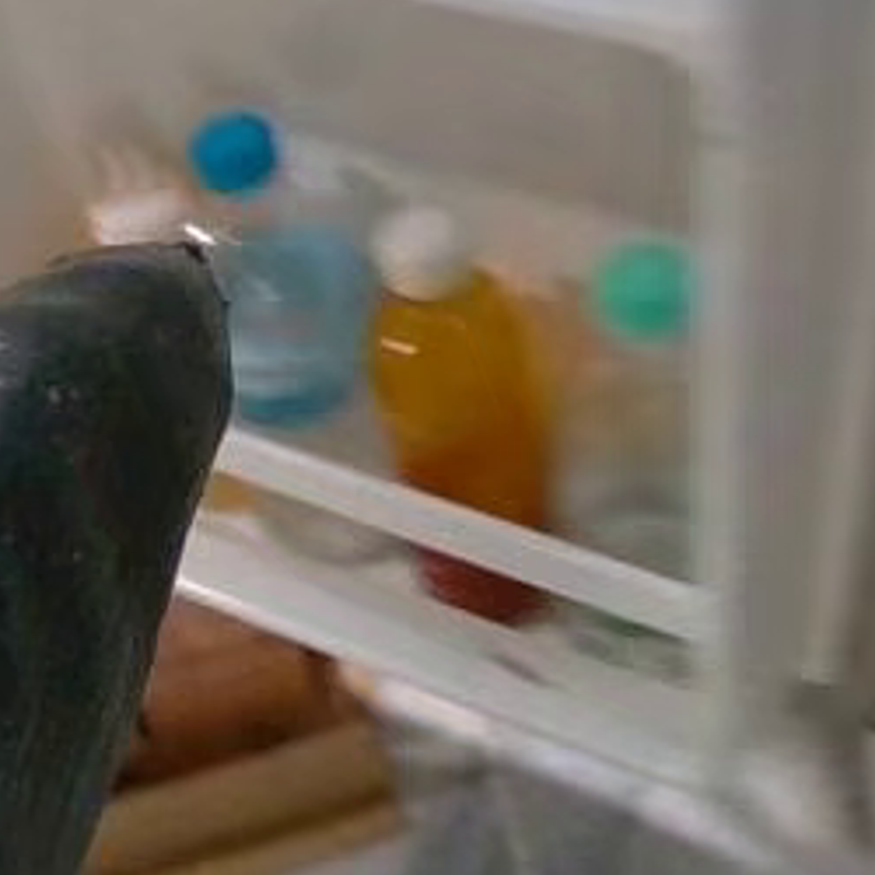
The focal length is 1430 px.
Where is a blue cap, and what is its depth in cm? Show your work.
Position in the image: (232, 155)
Opposite edges: (190, 154), (278, 154)
Size in pixels = 278 - 190 = 88 px
True size ≈ 3.1 cm
Distance = focal length * true size / size in pixels = 1430 * 3.1 / 88 = 50.4 cm
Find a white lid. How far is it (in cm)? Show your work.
Position in the image: (425, 260)
Opposite edges: (372, 253), (474, 253)
Size in pixels = 474 - 372 = 102 px
True size ≈ 3.6 cm
Distance = focal length * true size / size in pixels = 1430 * 3.6 / 102 = 50.5 cm
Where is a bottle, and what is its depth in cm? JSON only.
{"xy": [456, 383], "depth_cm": 50.1}
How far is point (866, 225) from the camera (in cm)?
38.3
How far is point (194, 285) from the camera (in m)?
0.101
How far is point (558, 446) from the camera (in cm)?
51.9
